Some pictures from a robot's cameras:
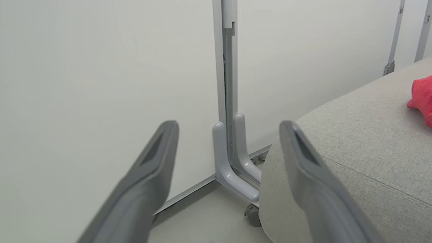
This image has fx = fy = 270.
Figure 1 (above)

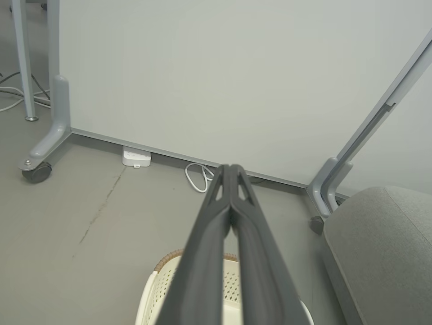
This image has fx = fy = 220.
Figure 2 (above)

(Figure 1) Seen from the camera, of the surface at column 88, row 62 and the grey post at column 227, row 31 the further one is the grey post at column 227, row 31.
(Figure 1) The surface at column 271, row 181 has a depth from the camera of 489 mm.
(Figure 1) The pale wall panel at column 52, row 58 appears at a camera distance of 455 mm.
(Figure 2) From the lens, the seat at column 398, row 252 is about 429 mm away.
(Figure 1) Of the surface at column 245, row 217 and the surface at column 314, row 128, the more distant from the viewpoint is the surface at column 245, row 217.
